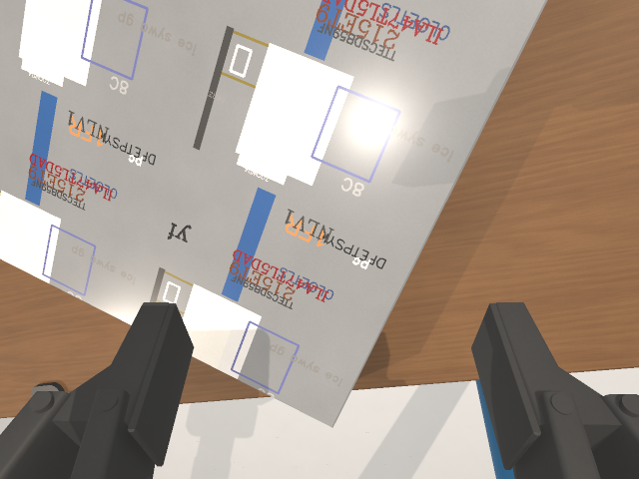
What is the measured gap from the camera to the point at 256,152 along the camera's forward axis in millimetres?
175

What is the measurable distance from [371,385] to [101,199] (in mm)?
167

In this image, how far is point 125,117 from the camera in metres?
0.185

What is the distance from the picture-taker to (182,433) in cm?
131.9

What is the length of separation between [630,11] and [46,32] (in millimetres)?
240

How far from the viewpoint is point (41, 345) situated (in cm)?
28.2

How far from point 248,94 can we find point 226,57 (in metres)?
0.016

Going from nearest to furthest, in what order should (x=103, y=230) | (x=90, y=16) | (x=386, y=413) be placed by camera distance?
(x=90, y=16) → (x=103, y=230) → (x=386, y=413)

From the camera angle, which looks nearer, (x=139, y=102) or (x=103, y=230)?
(x=139, y=102)

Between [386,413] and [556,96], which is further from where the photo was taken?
[386,413]

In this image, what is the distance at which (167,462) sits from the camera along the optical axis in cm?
136.5

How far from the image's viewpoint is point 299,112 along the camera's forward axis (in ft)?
0.548

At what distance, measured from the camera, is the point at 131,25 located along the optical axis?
6.85 inches

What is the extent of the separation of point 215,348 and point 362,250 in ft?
0.289

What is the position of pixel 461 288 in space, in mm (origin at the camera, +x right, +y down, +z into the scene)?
(70, 24, 208)

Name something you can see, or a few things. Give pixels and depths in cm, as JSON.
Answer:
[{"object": "box", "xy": [245, 164], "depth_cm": 17.7}]

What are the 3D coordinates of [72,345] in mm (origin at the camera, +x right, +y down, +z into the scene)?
(-161, 69, 276)

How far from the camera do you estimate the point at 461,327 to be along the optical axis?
0.697 ft
